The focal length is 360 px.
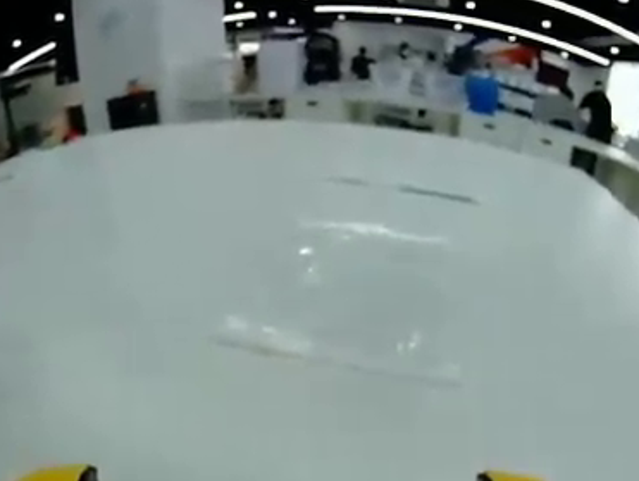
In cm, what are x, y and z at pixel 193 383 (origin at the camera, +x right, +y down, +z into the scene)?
(-7.9, 8.9, 20.6)

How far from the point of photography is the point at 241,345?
24.1 centimetres

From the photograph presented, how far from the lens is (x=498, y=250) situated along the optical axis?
1.269 feet

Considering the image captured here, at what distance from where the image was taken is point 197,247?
371mm

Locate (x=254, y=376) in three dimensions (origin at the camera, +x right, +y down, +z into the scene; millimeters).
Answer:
(-41, 86, 215)

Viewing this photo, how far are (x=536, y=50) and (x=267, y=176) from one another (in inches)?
216.68

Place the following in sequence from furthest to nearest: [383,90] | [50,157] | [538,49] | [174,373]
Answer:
1. [538,49]
2. [383,90]
3. [50,157]
4. [174,373]

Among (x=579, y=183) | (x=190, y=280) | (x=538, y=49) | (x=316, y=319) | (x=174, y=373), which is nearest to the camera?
(x=174, y=373)

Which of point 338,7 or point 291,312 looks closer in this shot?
point 291,312

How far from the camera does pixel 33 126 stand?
11.187 feet

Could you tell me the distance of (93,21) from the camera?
2.17 metres

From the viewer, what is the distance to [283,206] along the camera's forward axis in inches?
18.88

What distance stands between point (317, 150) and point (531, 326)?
0.60 metres

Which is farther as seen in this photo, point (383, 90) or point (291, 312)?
point (383, 90)

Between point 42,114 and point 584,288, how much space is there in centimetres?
515.3

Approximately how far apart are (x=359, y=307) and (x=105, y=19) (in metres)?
3.15

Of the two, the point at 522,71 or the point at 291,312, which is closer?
the point at 291,312

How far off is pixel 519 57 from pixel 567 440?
5.65m

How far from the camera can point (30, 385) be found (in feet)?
0.61

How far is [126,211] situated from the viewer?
476mm

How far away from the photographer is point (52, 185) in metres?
0.66

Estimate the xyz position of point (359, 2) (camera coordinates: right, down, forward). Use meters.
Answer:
(0.624, -3.319, 4.243)

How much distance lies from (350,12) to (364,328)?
5196 millimetres
